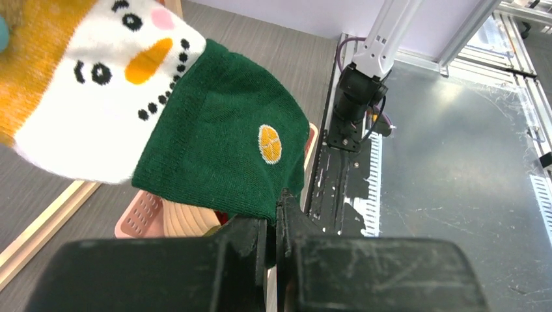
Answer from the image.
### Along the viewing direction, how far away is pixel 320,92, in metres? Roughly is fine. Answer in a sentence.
Pixel 320,92 appears at a camera distance of 0.67 metres.

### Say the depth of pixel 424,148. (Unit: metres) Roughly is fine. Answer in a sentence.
In this image, the depth of pixel 424,148 is roughly 0.61 metres.

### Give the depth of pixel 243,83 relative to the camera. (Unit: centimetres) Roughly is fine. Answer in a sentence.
Along the camera's viewing axis, pixel 243,83 is 12 centimetres out.

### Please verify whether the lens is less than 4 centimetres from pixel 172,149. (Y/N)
N

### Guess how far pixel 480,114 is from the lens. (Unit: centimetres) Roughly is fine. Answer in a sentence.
Pixel 480,114 sits 70 centimetres from the camera.

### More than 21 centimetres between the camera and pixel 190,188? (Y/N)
N

